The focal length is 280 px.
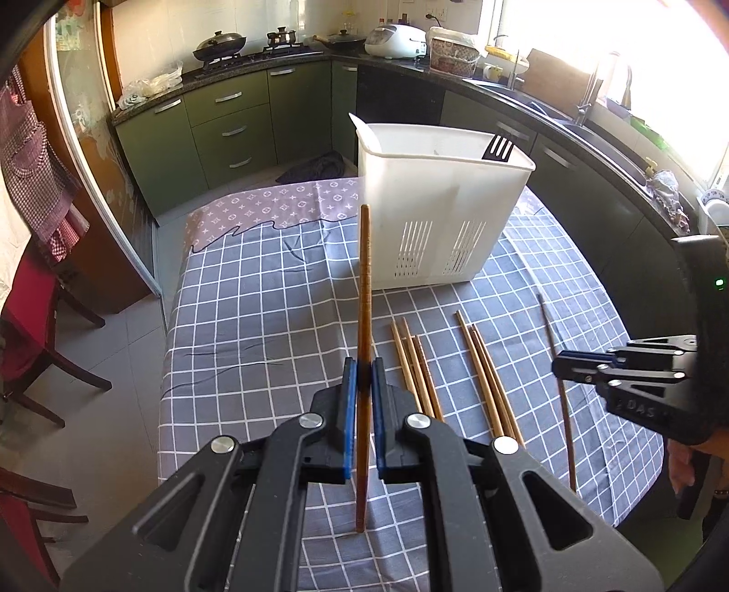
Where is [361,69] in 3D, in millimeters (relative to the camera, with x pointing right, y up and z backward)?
(-3, 1172, -1082)

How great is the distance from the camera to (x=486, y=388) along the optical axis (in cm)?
23.6

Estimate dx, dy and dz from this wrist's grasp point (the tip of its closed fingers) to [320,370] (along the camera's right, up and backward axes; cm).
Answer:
(-3.7, -3.0, -11.7)

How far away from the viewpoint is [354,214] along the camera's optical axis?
37.2 centimetres

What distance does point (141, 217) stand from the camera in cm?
116.3

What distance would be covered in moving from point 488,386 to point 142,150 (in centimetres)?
173.4

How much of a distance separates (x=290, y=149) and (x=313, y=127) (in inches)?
8.27

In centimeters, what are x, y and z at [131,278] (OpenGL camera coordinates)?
(-106.5, 9.2, -96.9)

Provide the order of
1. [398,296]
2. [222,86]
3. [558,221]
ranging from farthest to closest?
[222,86] > [558,221] > [398,296]

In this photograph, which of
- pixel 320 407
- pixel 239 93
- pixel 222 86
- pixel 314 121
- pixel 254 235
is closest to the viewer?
pixel 320 407

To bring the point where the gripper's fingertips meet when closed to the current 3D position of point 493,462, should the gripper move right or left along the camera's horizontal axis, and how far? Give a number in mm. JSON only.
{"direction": "right", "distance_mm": 37}

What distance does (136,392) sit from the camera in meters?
0.848

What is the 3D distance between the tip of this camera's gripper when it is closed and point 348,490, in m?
0.132

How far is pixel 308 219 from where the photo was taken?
363 mm

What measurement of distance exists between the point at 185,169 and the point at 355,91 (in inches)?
41.57

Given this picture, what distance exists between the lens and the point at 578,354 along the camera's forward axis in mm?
169

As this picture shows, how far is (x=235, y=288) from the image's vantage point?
0.967 ft

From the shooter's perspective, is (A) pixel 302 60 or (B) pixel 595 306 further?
(A) pixel 302 60

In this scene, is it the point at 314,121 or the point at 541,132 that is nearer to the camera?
the point at 541,132

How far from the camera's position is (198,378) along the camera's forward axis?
0.760ft

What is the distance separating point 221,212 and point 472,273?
360 millimetres

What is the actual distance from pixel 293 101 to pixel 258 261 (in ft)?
5.043

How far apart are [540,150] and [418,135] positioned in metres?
0.730

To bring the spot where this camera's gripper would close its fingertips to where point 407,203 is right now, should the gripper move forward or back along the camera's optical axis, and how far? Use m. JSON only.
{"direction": "forward", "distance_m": 0.072}

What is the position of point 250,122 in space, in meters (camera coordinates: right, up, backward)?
(-0.643, 1.011, -1.291)

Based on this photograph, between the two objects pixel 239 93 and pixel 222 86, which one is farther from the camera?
pixel 239 93

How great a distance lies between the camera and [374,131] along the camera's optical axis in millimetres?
203
